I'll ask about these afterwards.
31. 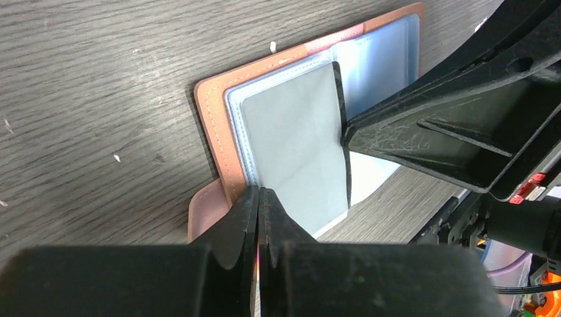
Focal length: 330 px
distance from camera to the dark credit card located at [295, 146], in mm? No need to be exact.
The camera is 160 millimeters from the dark credit card located at [295, 146].
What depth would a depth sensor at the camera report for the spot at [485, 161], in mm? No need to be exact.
The camera is 177 millimeters from the spot at [485, 161].
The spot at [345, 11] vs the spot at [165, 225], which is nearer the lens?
It's the spot at [165, 225].
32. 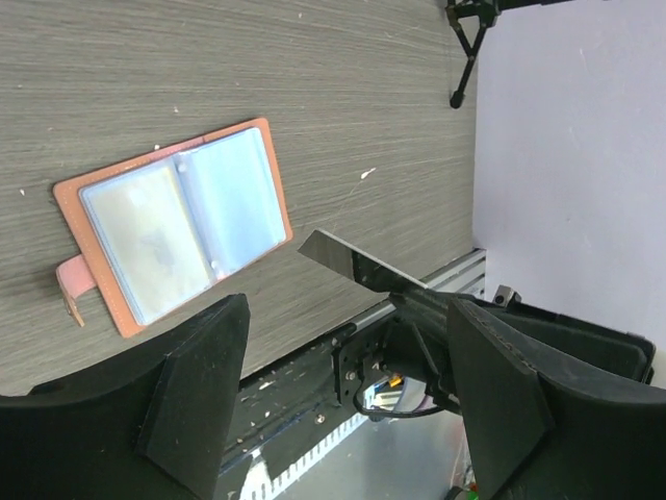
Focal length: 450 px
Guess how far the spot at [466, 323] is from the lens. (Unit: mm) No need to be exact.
Somewhere near 124 millimeters.
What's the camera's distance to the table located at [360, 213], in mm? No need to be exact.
475 millimeters, roughly.
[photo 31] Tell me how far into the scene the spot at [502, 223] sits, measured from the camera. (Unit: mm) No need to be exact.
I'd estimate 357 millimeters.
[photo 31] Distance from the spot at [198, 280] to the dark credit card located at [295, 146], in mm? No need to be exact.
The distance is about 124 millimeters.
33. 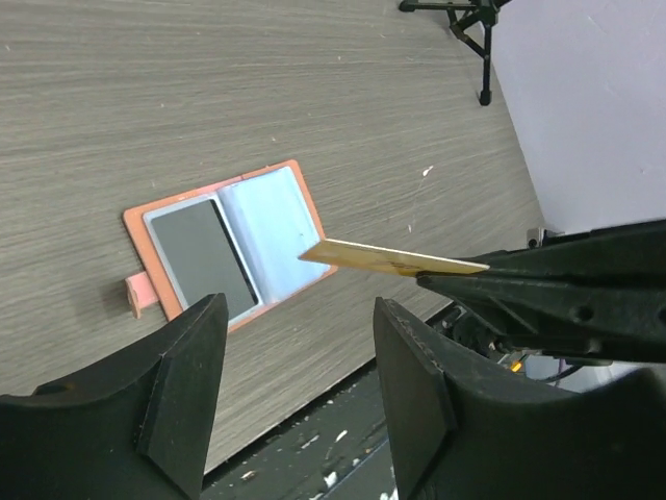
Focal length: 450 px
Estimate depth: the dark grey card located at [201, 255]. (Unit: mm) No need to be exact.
The depth is 314 millimeters.
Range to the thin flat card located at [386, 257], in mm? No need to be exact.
Somewhere near 237 millimeters.
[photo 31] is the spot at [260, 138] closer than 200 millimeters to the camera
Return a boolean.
True
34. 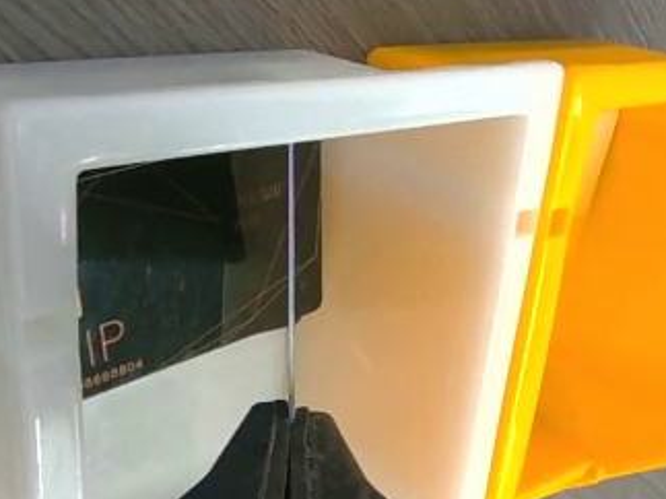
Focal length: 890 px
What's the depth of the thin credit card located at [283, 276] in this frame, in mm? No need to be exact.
Depth: 239 millimeters.
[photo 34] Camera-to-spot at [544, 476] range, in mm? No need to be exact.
It's roughly 319 millimeters from the lens.
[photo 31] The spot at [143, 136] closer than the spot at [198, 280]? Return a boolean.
False
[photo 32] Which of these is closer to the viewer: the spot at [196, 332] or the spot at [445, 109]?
The spot at [196, 332], I think.
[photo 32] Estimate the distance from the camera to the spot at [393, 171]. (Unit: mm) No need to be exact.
Somewhere near 513 millimeters.
